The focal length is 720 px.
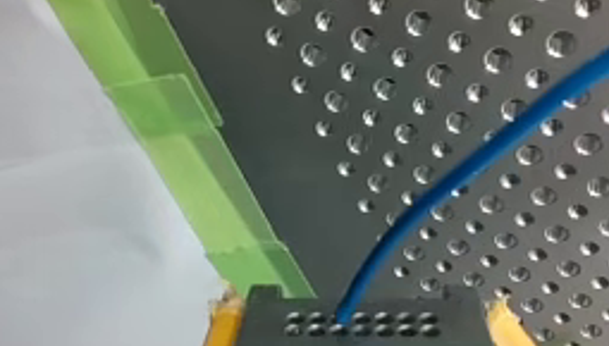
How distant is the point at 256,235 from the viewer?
0.33m

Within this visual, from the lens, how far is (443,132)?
26.0 cm

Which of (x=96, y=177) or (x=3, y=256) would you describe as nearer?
(x=96, y=177)

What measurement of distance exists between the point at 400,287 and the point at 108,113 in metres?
0.15

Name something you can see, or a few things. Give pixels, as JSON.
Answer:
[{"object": "cable", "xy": [557, 101]}]

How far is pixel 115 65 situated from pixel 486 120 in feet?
0.46

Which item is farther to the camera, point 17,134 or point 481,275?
point 17,134

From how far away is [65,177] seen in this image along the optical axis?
1.127ft

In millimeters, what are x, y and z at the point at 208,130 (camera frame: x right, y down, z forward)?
(-38, -17, 292)

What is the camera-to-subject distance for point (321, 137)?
10.92 inches

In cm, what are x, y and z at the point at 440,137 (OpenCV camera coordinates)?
(5.0, -1.3, 26.1)

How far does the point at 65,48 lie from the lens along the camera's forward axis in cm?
28.9

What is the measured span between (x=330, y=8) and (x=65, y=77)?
4.74 inches

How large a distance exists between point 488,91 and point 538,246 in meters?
0.07

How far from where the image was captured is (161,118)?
0.29 m

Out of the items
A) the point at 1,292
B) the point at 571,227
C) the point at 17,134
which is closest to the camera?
the point at 571,227

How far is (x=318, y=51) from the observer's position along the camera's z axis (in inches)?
9.98

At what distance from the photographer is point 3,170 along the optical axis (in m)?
0.36
